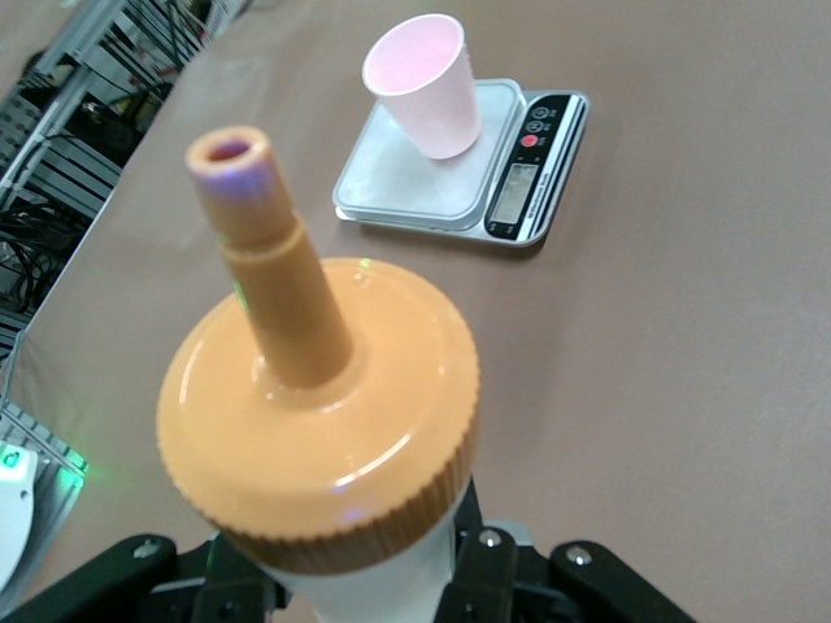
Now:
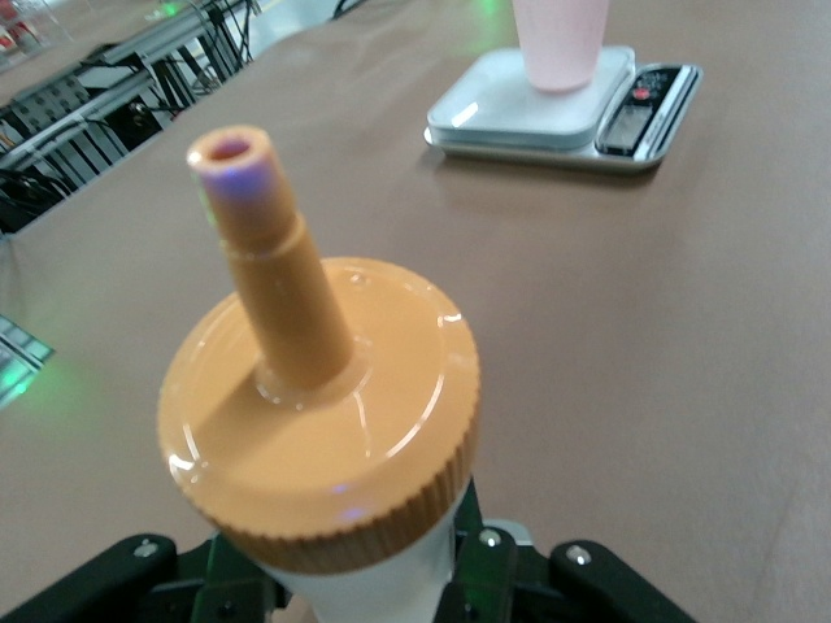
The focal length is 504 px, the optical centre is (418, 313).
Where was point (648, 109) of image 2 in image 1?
[534, 167]
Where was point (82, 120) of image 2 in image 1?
[43, 139]
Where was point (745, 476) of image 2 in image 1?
hidden
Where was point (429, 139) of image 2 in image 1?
[340, 215]
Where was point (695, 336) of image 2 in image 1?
[562, 439]
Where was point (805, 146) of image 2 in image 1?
[681, 195]
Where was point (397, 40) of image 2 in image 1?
[309, 39]
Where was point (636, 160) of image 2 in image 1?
[520, 241]
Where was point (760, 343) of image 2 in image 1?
[612, 445]
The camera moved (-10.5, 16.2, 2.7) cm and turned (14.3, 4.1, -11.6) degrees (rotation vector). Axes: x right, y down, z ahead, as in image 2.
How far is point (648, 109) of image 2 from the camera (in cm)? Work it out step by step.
In image 1: (534, 167)
Lens distortion: small
Corrected for the turn = (534, 167) rotated by (-14.3, -4.1, 11.6) degrees = (507, 318)
Shift in y = 318 - 109 = 209 px
Pixels from centre = 318 - 313 = 5 px
Depth = (focal length · move down - pixels from centre · move ahead) / shift = (504 · 16.2 - 5 · 2.7) / 209 = (8164.8 - 13.5) / 209 = 8151.3 / 209 = 39.0 cm
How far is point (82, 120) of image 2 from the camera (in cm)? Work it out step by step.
In image 1: (43, 139)
Lens distortion: small
Corrected for the turn = (43, 139) rotated by (-14.3, -4.1, 11.6) degrees = (44, 192)
Shift in y = 192 - 120 = 72 px
Pixels from centre = 192 - 313 = -121 px
Depth = (focal length · move down - pixels from centre · move ahead) / shift = (504 · 16.2 - (-121) · 2.7) / 72 = (8164.8 - (-326.7)) / 72 = 8491.5 / 72 = 117.9 cm
